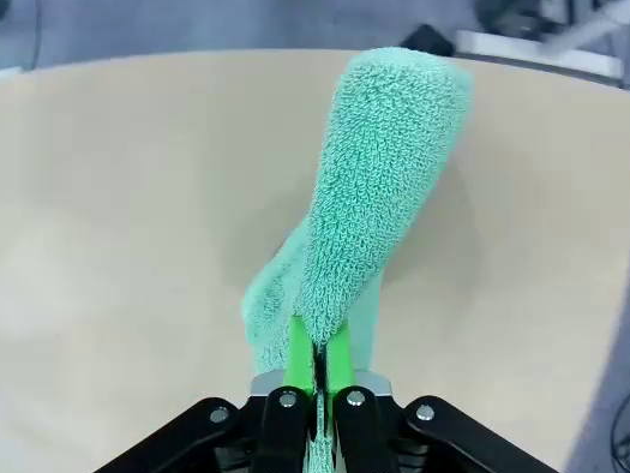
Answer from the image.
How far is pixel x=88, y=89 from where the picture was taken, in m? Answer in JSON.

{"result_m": 0.322}

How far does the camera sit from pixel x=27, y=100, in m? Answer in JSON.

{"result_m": 0.333}

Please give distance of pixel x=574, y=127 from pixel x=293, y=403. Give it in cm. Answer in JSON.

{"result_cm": 28.4}

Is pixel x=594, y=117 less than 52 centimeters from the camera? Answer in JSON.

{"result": true}

